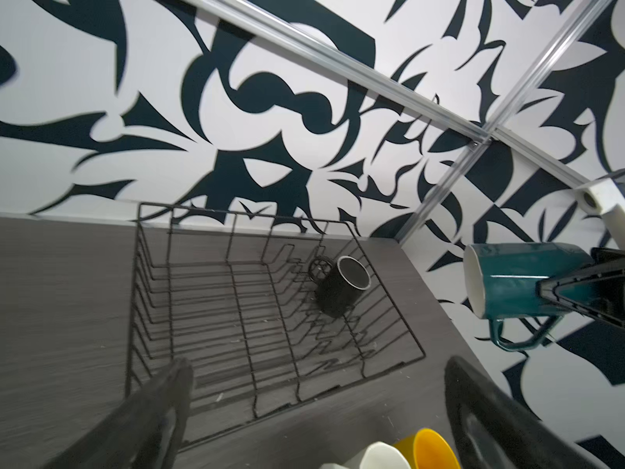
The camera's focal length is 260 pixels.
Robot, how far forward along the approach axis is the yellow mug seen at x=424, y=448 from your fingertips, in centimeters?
15.1 cm
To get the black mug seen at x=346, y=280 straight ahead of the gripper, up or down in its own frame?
down
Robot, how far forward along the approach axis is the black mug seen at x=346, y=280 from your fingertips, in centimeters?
34.0 cm
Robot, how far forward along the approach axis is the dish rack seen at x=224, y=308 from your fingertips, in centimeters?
30.6 cm
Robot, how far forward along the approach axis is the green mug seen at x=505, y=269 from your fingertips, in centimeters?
16.8 cm
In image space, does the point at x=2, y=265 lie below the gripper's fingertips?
no
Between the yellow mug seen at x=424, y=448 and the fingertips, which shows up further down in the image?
the yellow mug seen at x=424, y=448
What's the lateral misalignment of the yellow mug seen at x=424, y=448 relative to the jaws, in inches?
right: 6.7 in
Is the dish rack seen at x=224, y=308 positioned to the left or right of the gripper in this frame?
left
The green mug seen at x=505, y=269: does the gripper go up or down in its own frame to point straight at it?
down
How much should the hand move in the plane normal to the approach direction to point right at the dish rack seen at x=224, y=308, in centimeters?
left: 16.6 cm; down: 26.0 cm
